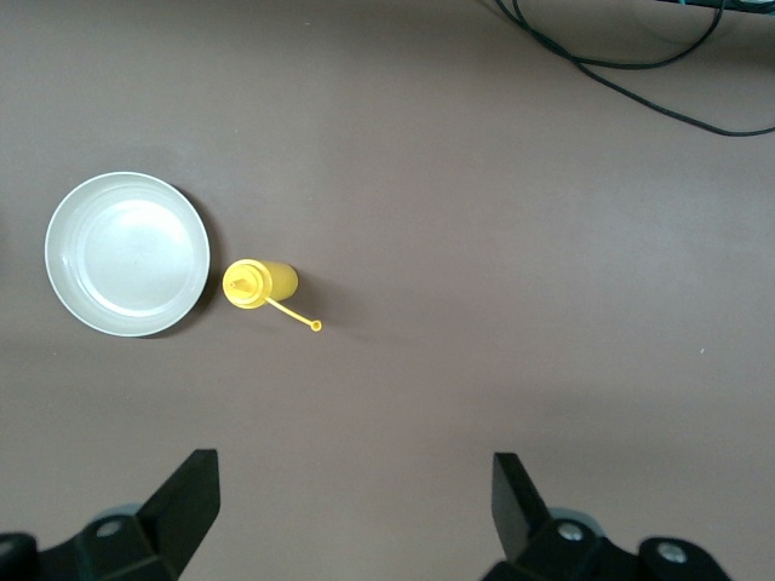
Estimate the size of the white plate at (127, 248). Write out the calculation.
Physical size ≈ 19.8 cm
Opposite edges: (127, 172), (127, 335)
Size in the image = 335 − 172 = 163 px
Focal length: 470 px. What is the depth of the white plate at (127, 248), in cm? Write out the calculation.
Depth = focal length × physical size / size in the image = 470 × 19.8 / 163 = 57.1 cm
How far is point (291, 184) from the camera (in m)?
0.582
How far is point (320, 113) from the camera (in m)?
0.578
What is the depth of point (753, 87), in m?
0.581
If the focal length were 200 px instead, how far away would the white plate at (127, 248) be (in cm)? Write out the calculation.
Depth = focal length × physical size / size in the image = 200 × 19.8 / 163 = 24.3 cm
